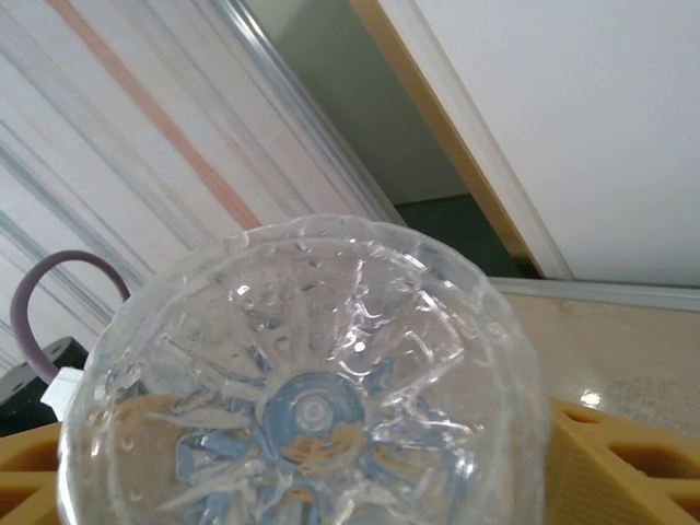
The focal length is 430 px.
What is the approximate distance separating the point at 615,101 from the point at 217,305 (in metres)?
0.630

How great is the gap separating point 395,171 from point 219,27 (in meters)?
2.761

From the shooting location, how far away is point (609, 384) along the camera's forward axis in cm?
56.0

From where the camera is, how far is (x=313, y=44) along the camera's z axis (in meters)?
2.829

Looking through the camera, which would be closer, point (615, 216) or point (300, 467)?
point (300, 467)

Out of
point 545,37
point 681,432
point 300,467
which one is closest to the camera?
point 300,467

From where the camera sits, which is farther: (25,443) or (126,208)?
(126,208)

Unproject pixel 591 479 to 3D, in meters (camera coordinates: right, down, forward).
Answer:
(0.037, 0.033, 0.065)

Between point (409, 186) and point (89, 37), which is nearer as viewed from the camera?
point (89, 37)

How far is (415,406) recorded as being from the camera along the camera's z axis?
0.068 m

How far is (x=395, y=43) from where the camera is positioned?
712 millimetres

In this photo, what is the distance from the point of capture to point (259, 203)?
33.76 inches

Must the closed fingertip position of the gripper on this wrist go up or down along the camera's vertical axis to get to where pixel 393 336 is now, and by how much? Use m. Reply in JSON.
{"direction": "up", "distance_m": 0.021}

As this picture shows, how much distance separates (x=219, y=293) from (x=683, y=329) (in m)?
0.670

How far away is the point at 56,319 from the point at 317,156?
0.562 meters

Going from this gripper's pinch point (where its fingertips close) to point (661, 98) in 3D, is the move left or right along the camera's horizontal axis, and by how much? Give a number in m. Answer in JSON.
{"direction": "right", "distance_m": 0.372}

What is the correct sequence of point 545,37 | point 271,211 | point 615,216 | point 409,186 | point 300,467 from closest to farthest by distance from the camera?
point 300,467 → point 545,37 → point 615,216 → point 271,211 → point 409,186

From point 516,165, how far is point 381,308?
74.0cm

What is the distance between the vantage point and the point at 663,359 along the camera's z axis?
54.1cm

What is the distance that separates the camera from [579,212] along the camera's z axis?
2.349 ft

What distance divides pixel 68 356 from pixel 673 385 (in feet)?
2.020

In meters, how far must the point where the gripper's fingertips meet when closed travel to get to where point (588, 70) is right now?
0.605

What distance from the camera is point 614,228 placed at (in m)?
0.689

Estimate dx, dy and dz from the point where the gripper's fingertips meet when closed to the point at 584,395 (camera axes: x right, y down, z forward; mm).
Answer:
(316, 147, 477)

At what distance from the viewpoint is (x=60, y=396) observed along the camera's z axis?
0.672 feet

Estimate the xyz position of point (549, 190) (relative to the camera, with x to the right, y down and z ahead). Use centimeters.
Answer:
(34.2, -11.7, 72.6)

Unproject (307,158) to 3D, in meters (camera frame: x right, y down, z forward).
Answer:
(-0.083, -0.213, 0.902)
